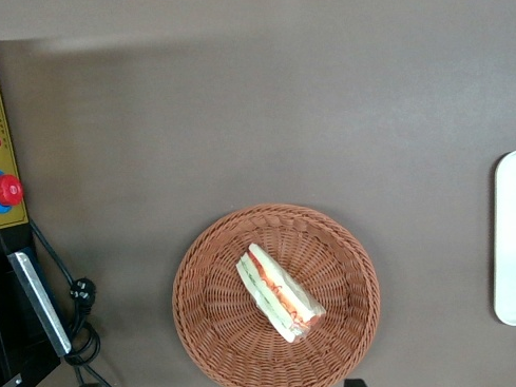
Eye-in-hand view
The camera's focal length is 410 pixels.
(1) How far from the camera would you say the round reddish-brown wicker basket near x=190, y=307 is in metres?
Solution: 0.593 m.
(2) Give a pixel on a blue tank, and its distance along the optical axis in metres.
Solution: No blue tank visible.
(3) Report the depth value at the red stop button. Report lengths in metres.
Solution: 0.537 m.
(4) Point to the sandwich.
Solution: x=280, y=294
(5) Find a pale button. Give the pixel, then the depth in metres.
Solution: No pale button in this image.
